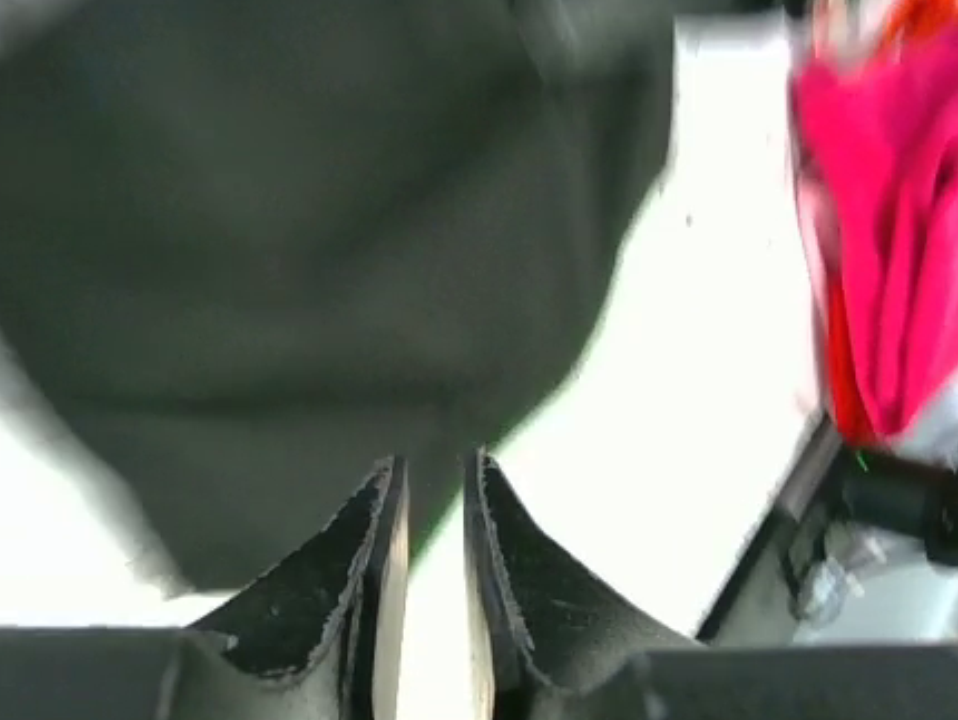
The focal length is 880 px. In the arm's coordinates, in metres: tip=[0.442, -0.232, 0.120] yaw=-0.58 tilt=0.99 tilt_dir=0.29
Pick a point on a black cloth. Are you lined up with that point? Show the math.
Black cloth: pixel (281, 217)
Going straight down, the gripper lands at: (143, 381)
Error right in the image ≈ 0.046 m
Error up in the image ≈ 0.042 m
Image right, in the arm's axes = (cos(yaw), sin(yaw)) = (cos(-0.58), sin(-0.58)) = (0.836, -0.548)
Image up, in the arm's axes = (-sin(yaw), cos(yaw)) = (0.548, 0.836)
Move = error right × image right + error up × image up = 0.046 × (0.836, -0.548) + 0.042 × (0.548, 0.836) = (0.061, 0.010) m
Target = tip + move = (0.442, -0.232) + (0.061, 0.010) = (0.503, -0.222) m
Distance to move = √(0.061² + 0.010²) = 0.062 m
Lined up (within 0.02 m)? 0.062 ≥ 0.02, so no
